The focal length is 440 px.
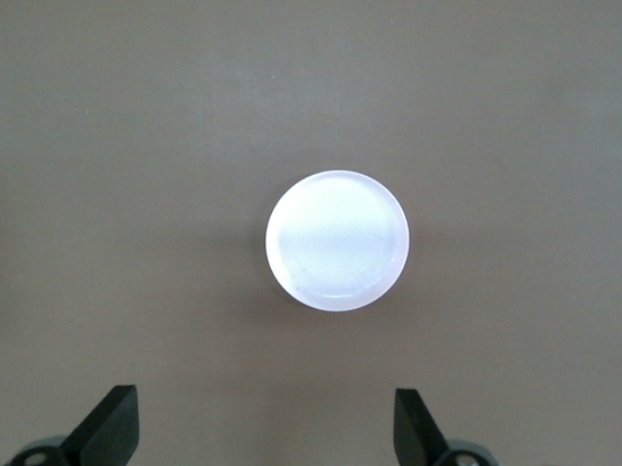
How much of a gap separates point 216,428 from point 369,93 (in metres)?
0.510

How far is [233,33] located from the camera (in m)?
0.541

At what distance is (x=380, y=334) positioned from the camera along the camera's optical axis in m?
0.608

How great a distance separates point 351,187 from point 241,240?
0.162 meters

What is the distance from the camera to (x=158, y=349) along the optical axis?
601 millimetres

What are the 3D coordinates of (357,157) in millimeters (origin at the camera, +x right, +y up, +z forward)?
(59, 98, 569)

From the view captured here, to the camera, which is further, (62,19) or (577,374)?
(577,374)

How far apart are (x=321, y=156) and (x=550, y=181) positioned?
0.997 feet

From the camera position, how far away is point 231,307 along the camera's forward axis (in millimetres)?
595

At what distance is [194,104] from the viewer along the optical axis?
0.552 m

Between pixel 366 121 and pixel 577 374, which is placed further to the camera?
pixel 577 374

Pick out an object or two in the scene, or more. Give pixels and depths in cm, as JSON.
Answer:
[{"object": "pale pink plate", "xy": [338, 238], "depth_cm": 58.1}]

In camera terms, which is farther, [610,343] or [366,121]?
[610,343]

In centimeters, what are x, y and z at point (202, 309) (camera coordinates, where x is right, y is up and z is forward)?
(-14.9, -10.5, 59.4)

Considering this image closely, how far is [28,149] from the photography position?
0.554 m

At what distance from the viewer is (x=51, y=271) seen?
579mm

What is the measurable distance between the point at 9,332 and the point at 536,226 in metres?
0.738

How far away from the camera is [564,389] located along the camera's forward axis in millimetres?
628
